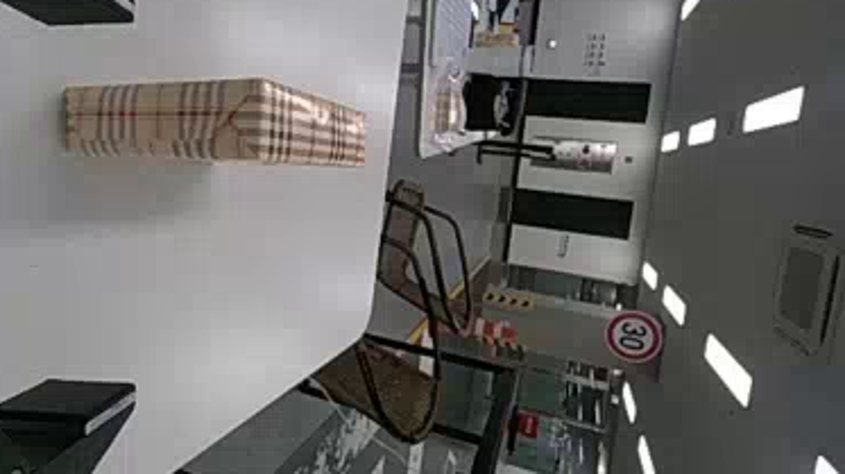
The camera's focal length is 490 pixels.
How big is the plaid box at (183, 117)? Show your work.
True size ≈ 13.7 cm
Endpoints: (66, 112), (362, 126)
Size in the image = sqrt((362 - 66)^2 + (126 - 112)^2) = 296 px
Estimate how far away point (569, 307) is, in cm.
767.9
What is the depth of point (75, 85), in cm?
22.3
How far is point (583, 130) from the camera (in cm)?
998.0
